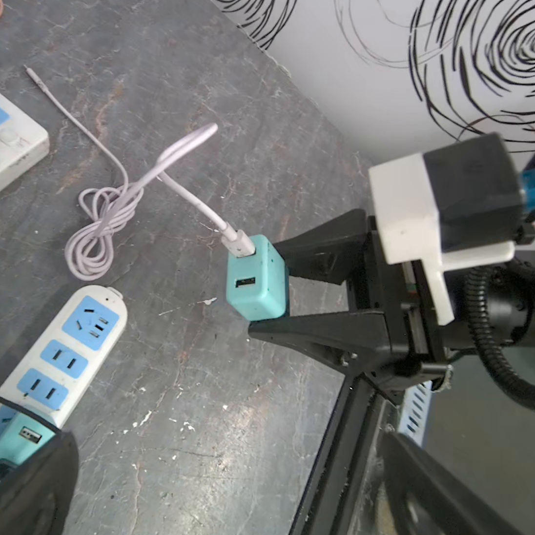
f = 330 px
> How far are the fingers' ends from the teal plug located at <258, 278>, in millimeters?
roughly 99 millimeters
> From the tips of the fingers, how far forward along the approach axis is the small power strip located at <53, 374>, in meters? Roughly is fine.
roughly 0.13 meters
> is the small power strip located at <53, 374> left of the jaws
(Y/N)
Y
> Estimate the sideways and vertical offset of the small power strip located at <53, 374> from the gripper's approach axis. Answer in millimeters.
left by 138 millimeters, down by 102 millimeters
